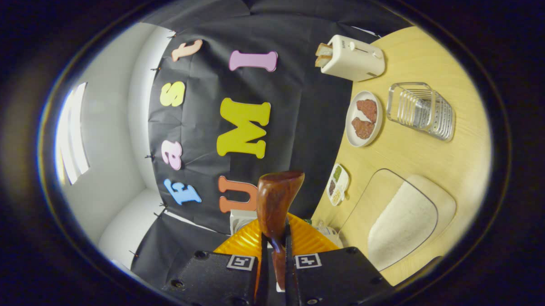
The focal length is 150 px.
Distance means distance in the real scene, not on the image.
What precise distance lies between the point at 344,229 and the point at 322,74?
2.790ft

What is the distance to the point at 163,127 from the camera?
2.807 feet

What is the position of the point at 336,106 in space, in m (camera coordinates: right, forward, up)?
(0.370, 0.743, 0.306)

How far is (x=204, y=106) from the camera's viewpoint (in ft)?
2.566

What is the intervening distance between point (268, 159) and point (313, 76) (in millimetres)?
623

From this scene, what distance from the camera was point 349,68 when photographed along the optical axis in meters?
0.313

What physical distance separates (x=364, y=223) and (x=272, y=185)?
387 millimetres

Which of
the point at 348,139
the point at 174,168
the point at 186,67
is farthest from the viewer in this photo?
the point at 174,168

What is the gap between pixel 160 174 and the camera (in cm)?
97.9

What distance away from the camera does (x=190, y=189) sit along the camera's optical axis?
3.160ft

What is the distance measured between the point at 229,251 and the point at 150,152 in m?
1.334

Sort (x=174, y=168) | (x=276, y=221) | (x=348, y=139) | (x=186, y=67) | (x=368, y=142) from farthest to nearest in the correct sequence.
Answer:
(x=174, y=168)
(x=186, y=67)
(x=348, y=139)
(x=368, y=142)
(x=276, y=221)

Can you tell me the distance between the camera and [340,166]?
55.1 cm

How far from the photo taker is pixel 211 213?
0.988m

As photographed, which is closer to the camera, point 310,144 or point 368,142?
point 368,142

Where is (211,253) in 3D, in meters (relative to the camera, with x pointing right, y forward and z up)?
(-0.037, 0.062, -0.069)

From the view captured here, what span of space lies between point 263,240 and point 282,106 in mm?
788

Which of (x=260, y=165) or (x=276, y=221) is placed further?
(x=260, y=165)

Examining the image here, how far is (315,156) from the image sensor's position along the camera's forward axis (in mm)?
866

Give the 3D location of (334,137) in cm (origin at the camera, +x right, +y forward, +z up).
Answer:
(37.1, 81.1, 10.8)

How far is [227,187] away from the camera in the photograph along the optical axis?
0.926 metres

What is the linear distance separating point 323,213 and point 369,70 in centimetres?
69.0

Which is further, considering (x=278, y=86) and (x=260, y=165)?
(x=260, y=165)
